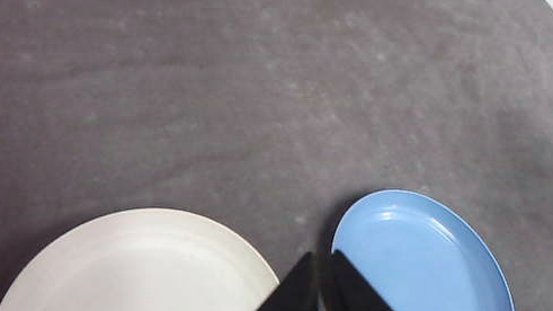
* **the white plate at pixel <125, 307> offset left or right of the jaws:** 0.147 m left
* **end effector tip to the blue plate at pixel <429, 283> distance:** 0.409 m
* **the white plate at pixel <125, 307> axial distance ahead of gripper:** 0.206 m
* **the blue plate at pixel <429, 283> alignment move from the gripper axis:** 0.102 m right, 0.235 m down
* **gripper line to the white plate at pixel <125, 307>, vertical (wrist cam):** 0.174 m down
